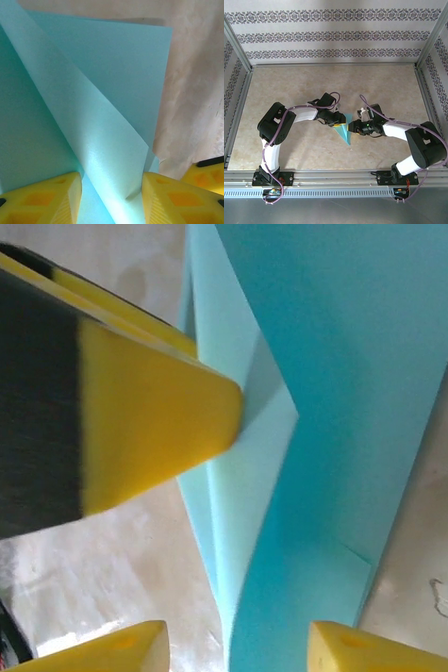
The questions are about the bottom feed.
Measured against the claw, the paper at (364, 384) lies right.
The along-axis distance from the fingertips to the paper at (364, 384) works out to 3 centimeters.
